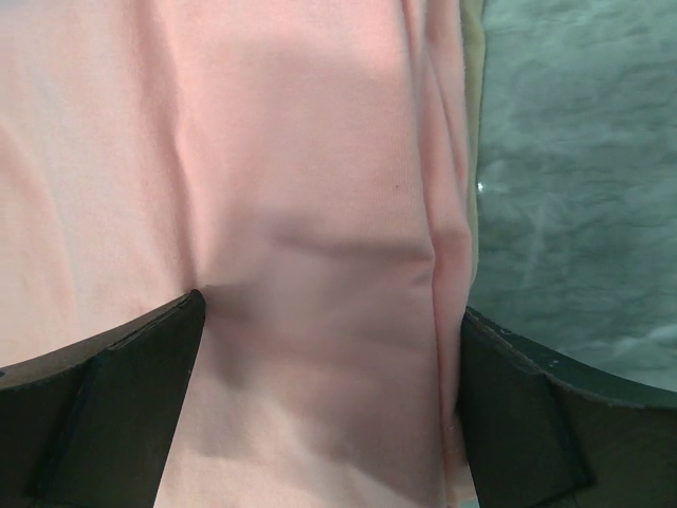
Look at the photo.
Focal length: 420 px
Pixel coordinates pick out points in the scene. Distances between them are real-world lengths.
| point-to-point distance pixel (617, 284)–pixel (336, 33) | 12.2cm |
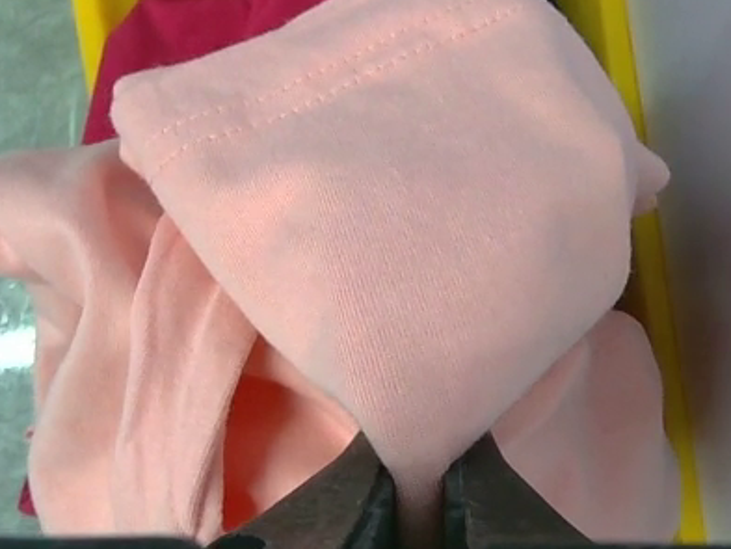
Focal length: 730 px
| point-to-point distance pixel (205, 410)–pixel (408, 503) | 5.0cm |
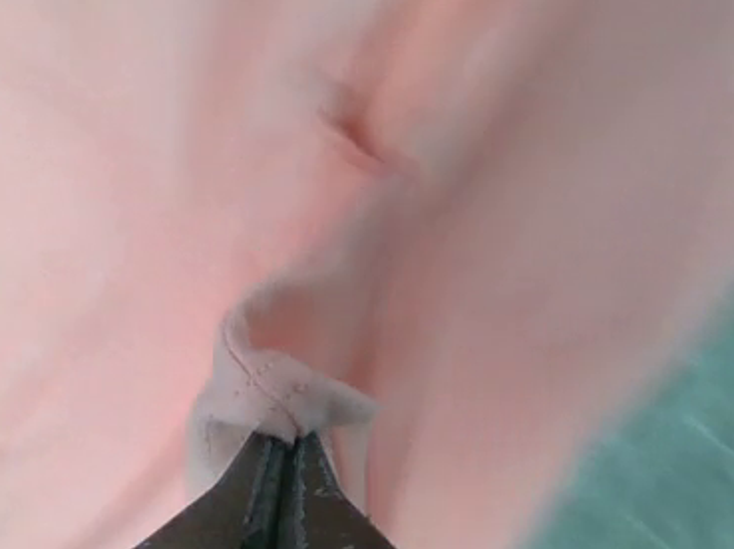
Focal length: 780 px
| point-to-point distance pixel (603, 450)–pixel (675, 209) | 6.9cm |
